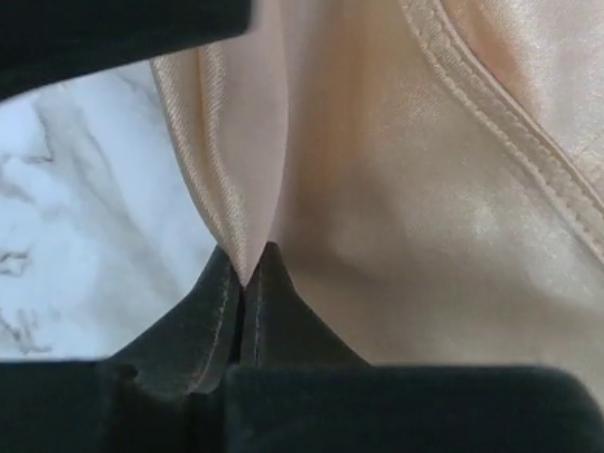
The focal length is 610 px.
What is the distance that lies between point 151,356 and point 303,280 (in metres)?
0.075

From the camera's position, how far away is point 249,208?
11.8 cm

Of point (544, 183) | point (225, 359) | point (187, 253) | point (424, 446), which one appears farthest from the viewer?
point (187, 253)

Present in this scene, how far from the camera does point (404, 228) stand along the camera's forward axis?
0.142m

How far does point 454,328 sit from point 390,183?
1.47 inches

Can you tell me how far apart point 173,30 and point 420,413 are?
0.051m

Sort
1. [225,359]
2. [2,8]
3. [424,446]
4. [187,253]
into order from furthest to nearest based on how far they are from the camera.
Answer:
[187,253]
[225,359]
[2,8]
[424,446]

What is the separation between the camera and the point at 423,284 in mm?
145

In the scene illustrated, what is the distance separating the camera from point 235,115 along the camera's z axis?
0.112 metres

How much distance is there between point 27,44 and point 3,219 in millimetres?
149

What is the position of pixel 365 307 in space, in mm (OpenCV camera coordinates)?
(15, 20, 152)

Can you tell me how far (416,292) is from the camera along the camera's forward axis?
146 mm

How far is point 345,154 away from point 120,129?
6.6cm

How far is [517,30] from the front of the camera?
0.403ft

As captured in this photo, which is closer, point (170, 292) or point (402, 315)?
point (402, 315)

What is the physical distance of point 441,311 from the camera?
0.146 metres

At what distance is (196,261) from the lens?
168 millimetres

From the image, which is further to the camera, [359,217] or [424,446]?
[359,217]

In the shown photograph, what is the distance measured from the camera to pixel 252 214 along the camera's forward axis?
0.119m

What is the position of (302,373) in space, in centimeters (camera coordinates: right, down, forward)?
(0.0, 0.8, 3.4)

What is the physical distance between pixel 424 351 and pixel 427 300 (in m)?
0.013

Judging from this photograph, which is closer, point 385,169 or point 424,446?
point 424,446

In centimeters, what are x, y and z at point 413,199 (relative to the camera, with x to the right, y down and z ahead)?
(2.5, -0.6, 13.8)
